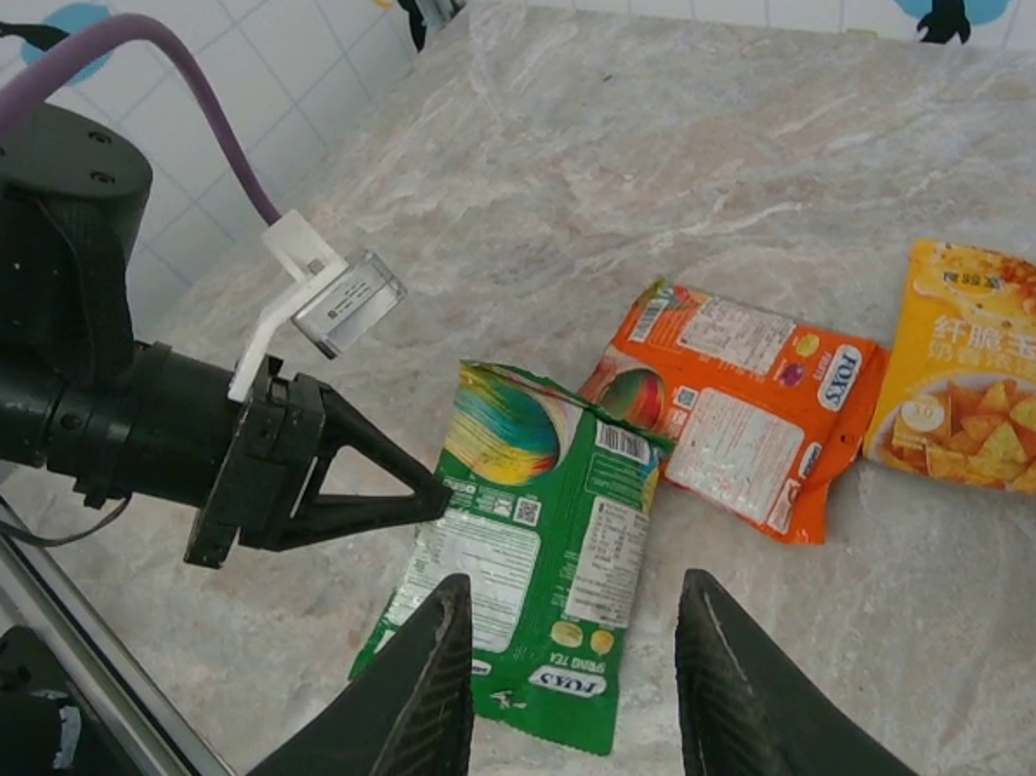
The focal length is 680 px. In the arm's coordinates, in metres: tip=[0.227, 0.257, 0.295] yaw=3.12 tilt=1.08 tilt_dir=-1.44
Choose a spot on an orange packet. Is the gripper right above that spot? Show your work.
Orange packet: at (747, 403)
Where the gripper would land: (748, 763)
Offset right in the image ≈ 0.027 m
Offset up in the image ≈ 0.177 m
Image right, in the arm's axes = (cos(yaw), sin(yaw)) = (cos(3.12), sin(3.12)) = (-1.000, 0.022)
Image up, in the arm's axes = (-sin(yaw), cos(yaw)) = (-0.022, -1.000)
Move = offset right × image right + offset up × image up = 0.027 × (-1.000, 0.022) + 0.177 × (-0.022, -1.000) = (-0.031, -0.176) m
New position = tip + move = (0.227, 0.257) + (-0.031, -0.176) = (0.196, 0.081) m
Length of the move = √((-0.031)² + (-0.176)²) = 0.179 m
Lined up (within 0.02 m)? 0.179 ≥ 0.02, so no
